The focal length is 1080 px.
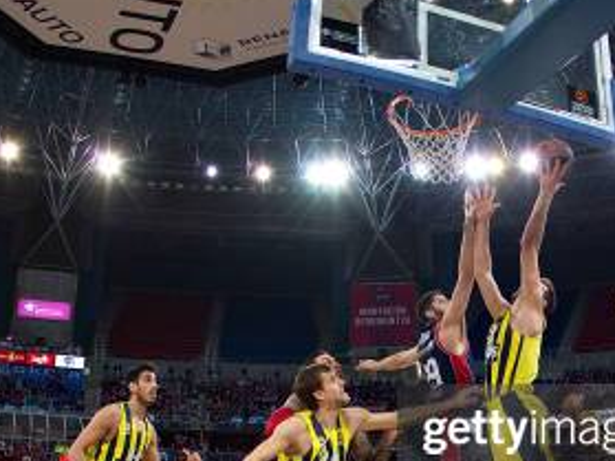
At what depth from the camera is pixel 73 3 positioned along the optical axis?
21.8 m

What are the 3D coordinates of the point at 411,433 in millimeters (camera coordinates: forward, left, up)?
(37339, -3608, -7065)

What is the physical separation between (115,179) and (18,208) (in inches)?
176

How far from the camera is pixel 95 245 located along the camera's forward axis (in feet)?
154

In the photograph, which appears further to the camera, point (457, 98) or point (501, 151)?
point (501, 151)

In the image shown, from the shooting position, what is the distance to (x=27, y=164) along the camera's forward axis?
43.8 m

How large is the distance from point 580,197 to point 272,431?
127 feet

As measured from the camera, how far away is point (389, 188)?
149 ft

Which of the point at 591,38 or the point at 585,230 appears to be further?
the point at 585,230

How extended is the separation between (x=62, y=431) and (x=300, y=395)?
125 feet

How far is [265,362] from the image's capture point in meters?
48.8

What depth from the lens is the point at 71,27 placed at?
22661mm

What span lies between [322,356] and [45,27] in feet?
56.9

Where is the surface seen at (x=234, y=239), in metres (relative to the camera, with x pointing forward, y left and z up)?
(49.18, 3.32, -0.41)

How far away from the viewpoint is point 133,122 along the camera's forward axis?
4179 centimetres

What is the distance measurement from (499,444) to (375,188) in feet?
111

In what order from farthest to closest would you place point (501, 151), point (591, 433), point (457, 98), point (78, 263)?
point (78, 263) → point (501, 151) → point (457, 98) → point (591, 433)

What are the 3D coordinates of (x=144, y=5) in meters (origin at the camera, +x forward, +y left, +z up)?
(21.79, 3.26, 4.46)

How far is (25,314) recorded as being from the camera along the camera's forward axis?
45185mm

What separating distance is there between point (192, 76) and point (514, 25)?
14710mm

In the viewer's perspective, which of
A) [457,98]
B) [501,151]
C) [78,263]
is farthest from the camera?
[78,263]

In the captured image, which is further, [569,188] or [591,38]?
[569,188]

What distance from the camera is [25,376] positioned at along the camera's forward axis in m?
44.1
